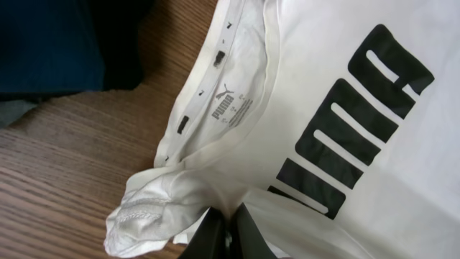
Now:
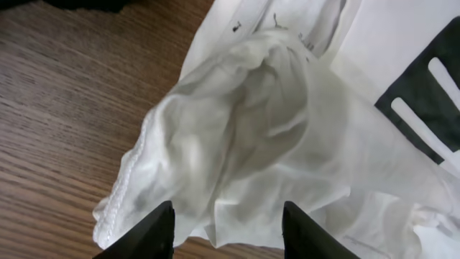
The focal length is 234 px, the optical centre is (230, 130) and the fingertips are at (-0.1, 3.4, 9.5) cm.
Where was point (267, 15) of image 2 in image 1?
[219, 85]
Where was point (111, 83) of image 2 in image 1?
[123, 131]
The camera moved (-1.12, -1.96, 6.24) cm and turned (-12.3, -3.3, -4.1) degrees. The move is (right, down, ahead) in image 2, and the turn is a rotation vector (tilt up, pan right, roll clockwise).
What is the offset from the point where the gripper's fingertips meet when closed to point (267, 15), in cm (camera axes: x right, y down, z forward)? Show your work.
Same point in image 1: (219, 85)
Lens distortion: small
Corrected for the turn = (219, 85) rotated by (12.3, 3.3, 4.1) degrees = (238, 30)
Parallax in x = 238 - 267 = -29 px
Pixels from centre = 238 - 230 = 8 px
Depth = (focal length · move right - pixels from centre · move ahead) / parallax = (234 · (-1.12) - 8 · 6.24) / (-29) = (-262.08 - 49.92) / (-29) = -312 / (-29) = 10.8 cm
Right of the camera = (x - centre x) · depth / focal length = (267 - 230) · 10.8 / 234 = 1.7 cm
Down from the camera = (y - centre y) · depth / focal length = (15 - 130) · 10.8 / 234 = -5.3 cm
From the fingertips = (right, down, depth) - fingertips = (1.7, -5.3, 10.8) - (-0.1, 3.4, 9.5) = (1.8, -8.7, 1.3) cm
Is that point where the fingertips would close? no
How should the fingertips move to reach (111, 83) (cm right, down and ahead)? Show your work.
Same point in image 1: (123, 131)
Lens distortion: small
Corrected for the turn = (123, 131) rotated by (12.3, 3.3, 4.1) degrees = (138, 73)
Parallax in x = 138 - 111 = 27 px
Pixels from centre = 138 - 230 = -92 px
Depth = (focal length · move right - pixels from centre · move ahead) / parallax = (234 · (-1.12) - (-92) · 6.24) / 27 = (-262.08 - (-574.08)) / 27 = 312 / 27 = 11.6 cm
Right of the camera = (x - centre x) · depth / focal length = (111 - 230) · 11.6 / 234 = -5.9 cm
Down from the camera = (y - centre y) · depth / focal length = (83 - 130) · 11.6 / 234 = -2.3 cm
From the fingertips = (right, down, depth) - fingertips = (-5.9, -2.3, 11.6) - (-0.1, 3.4, 9.5) = (-5.8, -5.7, 2.1) cm
Is that point where the fingertips would close? no
